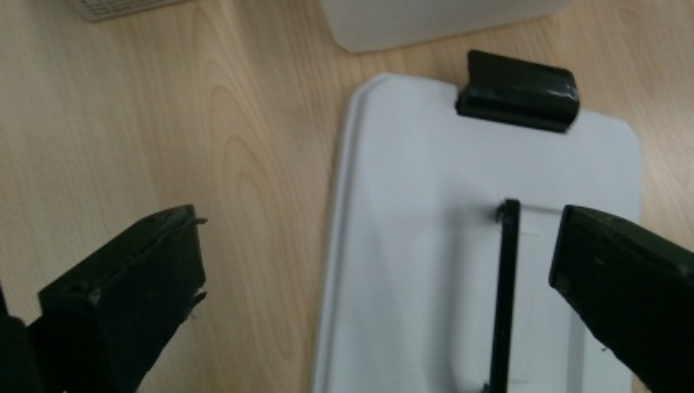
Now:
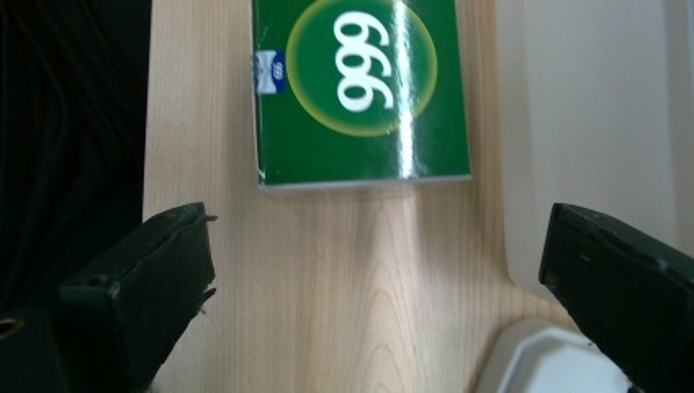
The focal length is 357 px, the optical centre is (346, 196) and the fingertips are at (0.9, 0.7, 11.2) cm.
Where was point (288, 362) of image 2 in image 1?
[143, 172]
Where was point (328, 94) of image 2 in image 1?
out of view
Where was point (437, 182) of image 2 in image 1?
out of view
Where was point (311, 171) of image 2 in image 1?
out of view
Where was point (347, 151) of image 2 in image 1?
out of view
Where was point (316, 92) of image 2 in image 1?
out of view
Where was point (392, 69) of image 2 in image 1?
out of view
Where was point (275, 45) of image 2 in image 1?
out of view
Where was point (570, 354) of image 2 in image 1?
[392, 83]
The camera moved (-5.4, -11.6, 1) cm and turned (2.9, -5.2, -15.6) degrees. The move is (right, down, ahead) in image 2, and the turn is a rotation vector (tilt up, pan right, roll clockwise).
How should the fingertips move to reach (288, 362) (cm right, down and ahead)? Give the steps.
Same point in image 1: (143, 172)
Lens distortion: small
With the camera's turn undone = (143, 172) rotated by (-2.9, 5.2, 15.6) degrees = (195, 144)
Disparity in y = 144 − 362 = -218 px
Pixels from centre = 144 − 196 = -52 px
Depth = (focal length × move down − pixels from centre × move ahead) / disparity = (357 × (-11.6) − (-52) × 1) / (-218) = (-4141.2 − (-52)) / (-218) = -4089.2 / (-218) = 18.8 cm
Right of the camera = (x − centre x) × depth / focal length = (288 − 346) × 18.8 / 357 = -3.1 cm
Down from the camera = (y − centre y) × depth / focal length = (362 − 196) × 18.8 / 357 = 8.7 cm
Offset = (right, down, depth) − fingertips = (-3.1, 8.7, 18.8) − (0.9, 0.7, 11.2) = (-4.0, 8.0, 7.6) cm
Between the fingers? no
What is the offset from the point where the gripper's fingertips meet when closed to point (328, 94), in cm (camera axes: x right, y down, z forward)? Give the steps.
Same point in image 1: out of view, so can't triangulate
Depth ≈ 12.3 cm
Right of the camera = (x − centre x) × depth / focal length = (328 − 346) × 12.3 / 357 = -0.6 cm
Down from the camera = (y − centre y) × depth / focal length = (94 − 196) × 12.3 / 357 = -3.5 cm
Offset = (right, down, depth) − fingertips = (-0.6, -3.5, 12.3) − (0.9, 0.7, 11.2) = (-1.5, -4.2, 1.1) cm
Between the fingers? no
